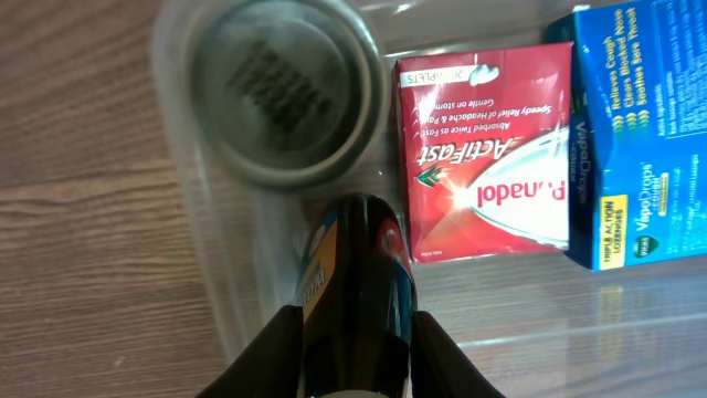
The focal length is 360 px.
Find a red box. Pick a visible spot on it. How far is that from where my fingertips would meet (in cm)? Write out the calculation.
Where the fingertips would meet: pixel (352, 327), depth ≈ 9.5 cm
Red box: pixel (482, 112), depth ≈ 15.1 cm
Forward = object depth − fingertip depth = 15.1 − 9.5 = 5.6 cm
Right of the fingertips ≈ 5.4 cm
Down from the fingertips ≈ -7.1 cm
Total distance = √(forward² + right² + down²) = √(5.6² + 5.4² + (-7.1)²) = 10.5 cm
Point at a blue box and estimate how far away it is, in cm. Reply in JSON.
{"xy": [639, 66], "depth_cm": 14.8}
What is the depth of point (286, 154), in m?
0.187
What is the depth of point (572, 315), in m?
0.205
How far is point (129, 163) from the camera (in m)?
0.189
